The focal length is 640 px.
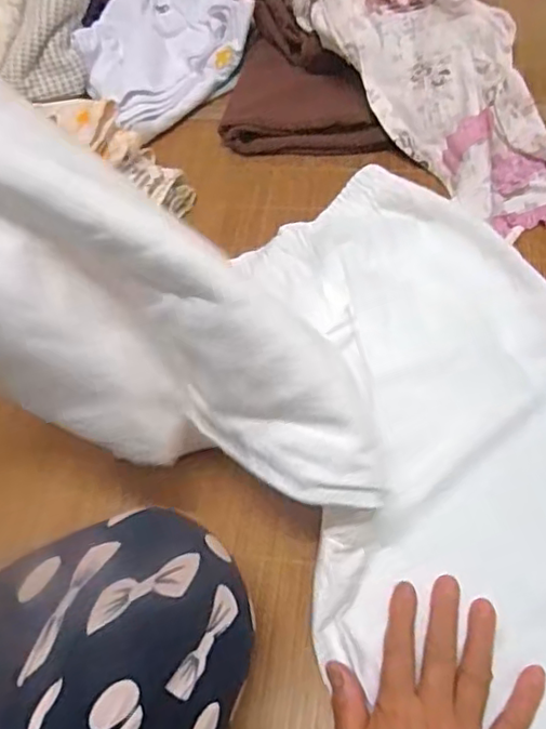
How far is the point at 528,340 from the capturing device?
52.8 centimetres

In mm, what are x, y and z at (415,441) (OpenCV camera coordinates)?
(116, 62, 510)

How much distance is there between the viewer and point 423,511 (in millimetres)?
477

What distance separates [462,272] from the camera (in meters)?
0.57

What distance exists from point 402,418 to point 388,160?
31.3 centimetres

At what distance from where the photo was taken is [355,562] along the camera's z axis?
0.44m

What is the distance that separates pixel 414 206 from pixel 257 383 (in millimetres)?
330

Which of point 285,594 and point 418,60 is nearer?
point 285,594

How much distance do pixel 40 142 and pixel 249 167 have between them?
424 mm

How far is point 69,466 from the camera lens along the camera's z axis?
546 millimetres

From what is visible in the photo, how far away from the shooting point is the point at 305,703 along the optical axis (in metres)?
0.43

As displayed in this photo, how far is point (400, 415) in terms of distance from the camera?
52.5 cm

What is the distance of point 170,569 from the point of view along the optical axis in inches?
14.09

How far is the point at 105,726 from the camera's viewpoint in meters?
0.32

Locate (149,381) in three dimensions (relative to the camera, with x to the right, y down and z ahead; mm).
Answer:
(-77, 10, 408)

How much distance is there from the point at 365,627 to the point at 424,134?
47.7 cm

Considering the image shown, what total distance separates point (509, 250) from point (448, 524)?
25.7 cm

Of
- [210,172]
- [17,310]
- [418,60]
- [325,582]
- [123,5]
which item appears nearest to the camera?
[17,310]

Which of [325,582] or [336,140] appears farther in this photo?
[336,140]

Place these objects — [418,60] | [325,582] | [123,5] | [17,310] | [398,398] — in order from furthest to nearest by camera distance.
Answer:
[123,5]
[418,60]
[398,398]
[325,582]
[17,310]

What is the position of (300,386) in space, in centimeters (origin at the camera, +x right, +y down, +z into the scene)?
(1.6, 1.2, 37.3)

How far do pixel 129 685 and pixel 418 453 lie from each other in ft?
0.89
